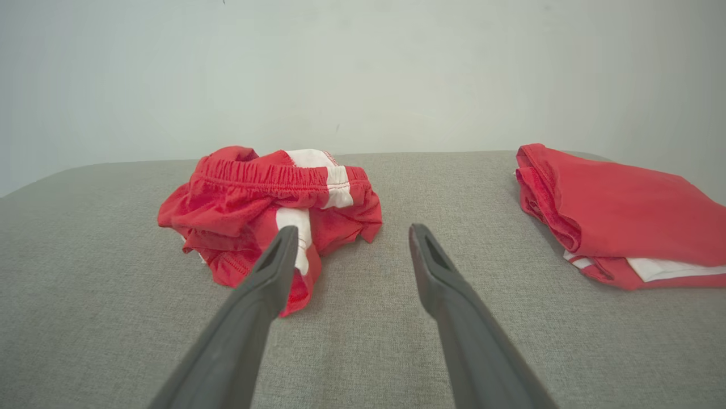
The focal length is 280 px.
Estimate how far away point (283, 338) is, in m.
0.192
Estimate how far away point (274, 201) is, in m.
0.193
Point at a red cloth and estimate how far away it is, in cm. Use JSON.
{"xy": [621, 211], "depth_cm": 23.2}
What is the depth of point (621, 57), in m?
0.483
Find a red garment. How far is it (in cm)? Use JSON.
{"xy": [250, 195], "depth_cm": 18.7}
